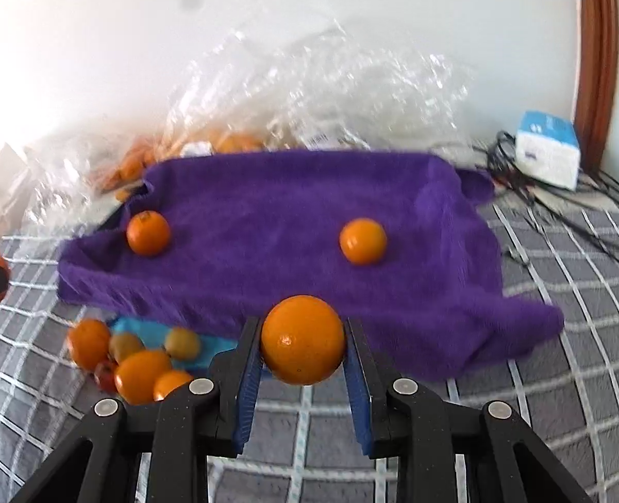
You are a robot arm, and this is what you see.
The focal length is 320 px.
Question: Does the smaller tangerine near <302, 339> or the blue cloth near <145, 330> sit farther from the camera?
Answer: The blue cloth

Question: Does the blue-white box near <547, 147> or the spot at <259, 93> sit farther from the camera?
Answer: The spot at <259, 93>

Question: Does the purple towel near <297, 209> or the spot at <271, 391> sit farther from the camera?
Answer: The purple towel near <297, 209>

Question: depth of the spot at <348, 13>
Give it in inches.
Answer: Roughly 13.7 in

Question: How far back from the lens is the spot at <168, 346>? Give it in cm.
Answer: Roughly 18.2 cm

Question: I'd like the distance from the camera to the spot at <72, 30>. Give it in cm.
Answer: Roughly 35.1 cm

